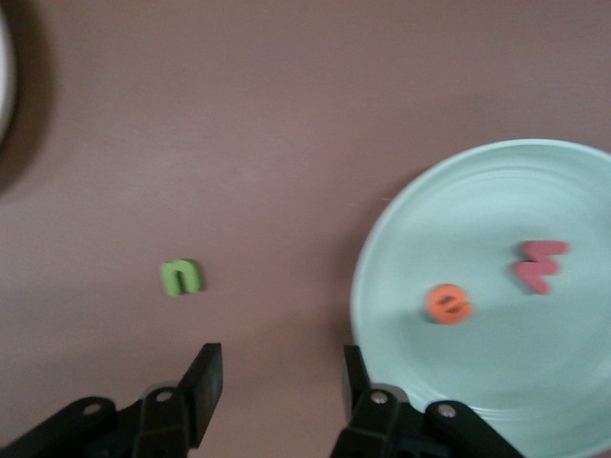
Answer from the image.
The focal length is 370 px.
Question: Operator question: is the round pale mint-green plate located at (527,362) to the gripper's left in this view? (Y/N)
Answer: N

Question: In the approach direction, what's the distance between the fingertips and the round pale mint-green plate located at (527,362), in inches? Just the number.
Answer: 2.8

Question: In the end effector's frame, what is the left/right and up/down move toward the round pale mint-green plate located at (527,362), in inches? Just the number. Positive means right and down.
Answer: (6.1, 1.4)

